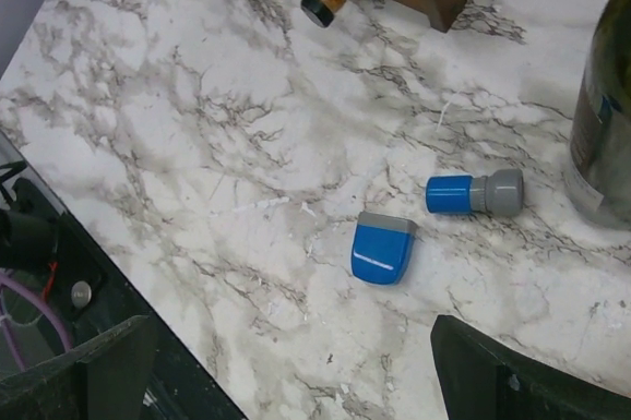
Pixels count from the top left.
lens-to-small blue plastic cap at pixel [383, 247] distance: 36 cm.
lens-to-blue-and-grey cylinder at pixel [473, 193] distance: 33 cm.
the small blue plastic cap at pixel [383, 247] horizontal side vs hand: Right.
